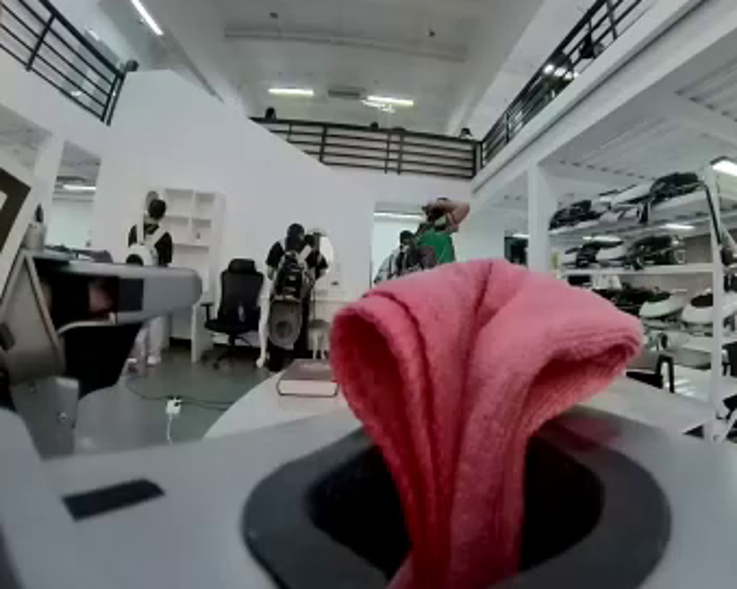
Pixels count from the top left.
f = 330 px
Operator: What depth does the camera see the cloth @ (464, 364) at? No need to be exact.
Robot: 8 cm
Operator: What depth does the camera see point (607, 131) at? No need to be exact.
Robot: 215 cm
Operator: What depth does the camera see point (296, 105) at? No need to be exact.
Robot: 649 cm
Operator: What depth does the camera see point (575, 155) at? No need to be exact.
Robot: 291 cm
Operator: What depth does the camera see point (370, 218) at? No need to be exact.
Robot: 414 cm
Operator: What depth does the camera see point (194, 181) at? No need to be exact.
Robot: 367 cm
